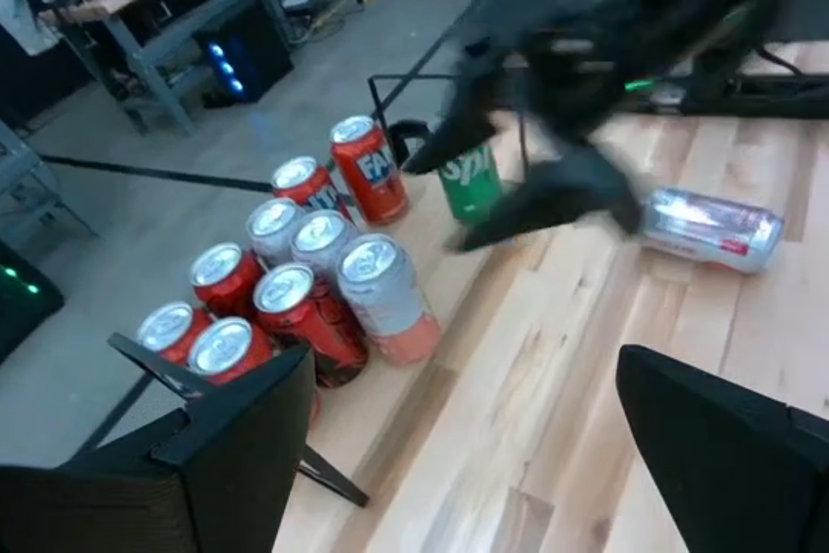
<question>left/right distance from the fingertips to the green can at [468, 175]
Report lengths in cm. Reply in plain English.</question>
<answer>The horizontal offset in the image from the tool tip to the green can at [468, 175] is 3.9 centimeters right.</answer>
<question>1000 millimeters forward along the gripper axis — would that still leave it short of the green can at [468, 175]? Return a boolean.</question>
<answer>False</answer>
